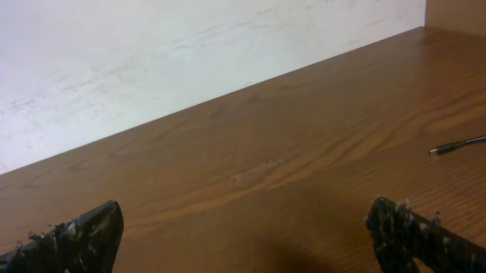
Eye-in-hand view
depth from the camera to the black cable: 29 cm.
